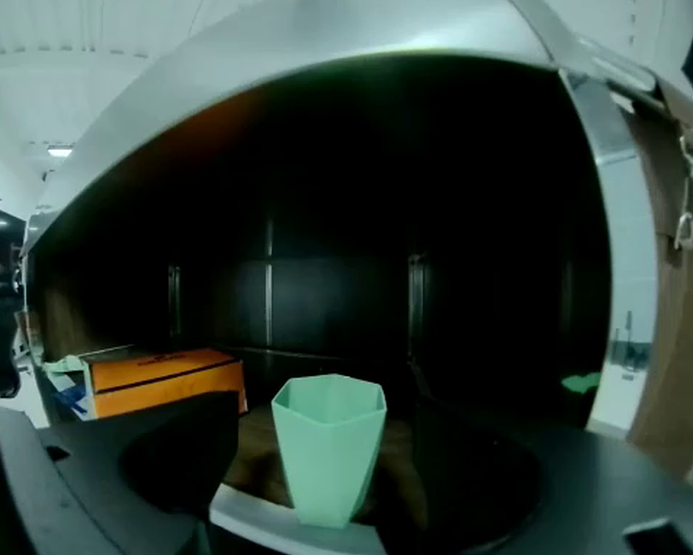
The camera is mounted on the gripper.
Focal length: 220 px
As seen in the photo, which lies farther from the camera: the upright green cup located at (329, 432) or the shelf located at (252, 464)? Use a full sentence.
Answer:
Between the upright green cup located at (329, 432) and the shelf located at (252, 464), the one lying at greater depth is the shelf.
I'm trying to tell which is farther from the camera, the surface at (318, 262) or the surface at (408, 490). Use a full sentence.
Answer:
Of the pair the surface at (318, 262) and the surface at (408, 490), the one farther out is the surface at (318, 262).
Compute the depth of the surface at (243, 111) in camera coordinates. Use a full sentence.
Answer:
The surface at (243, 111) lies at roughly 7.3 cm from the camera.
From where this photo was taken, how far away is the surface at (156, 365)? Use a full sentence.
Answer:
The camera is separated from the surface at (156, 365) by 16.7 cm.
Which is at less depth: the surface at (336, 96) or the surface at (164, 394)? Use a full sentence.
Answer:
Measured from the camera, the closer of the surface at (336, 96) and the surface at (164, 394) is the surface at (336, 96).
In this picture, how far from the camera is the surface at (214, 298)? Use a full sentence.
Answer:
From the lens, the surface at (214, 298) is about 57.0 cm away.
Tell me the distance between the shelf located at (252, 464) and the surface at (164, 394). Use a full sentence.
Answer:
A string stretched from the shelf located at (252, 464) to the surface at (164, 394) would measure 10.2 cm.
